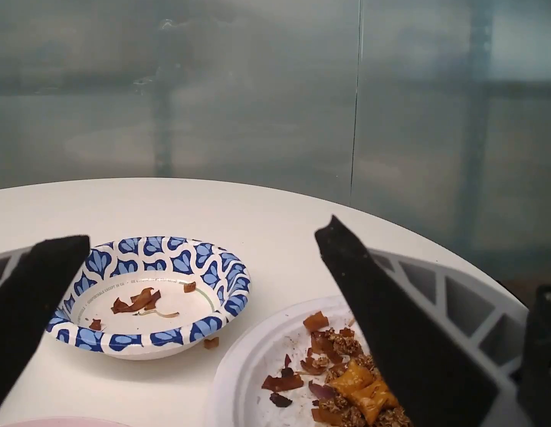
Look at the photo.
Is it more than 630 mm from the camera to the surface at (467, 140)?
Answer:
yes
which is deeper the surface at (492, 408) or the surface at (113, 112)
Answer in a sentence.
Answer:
The surface at (113, 112) is deeper.
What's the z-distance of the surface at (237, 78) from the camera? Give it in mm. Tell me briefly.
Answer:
790 mm, roughly.
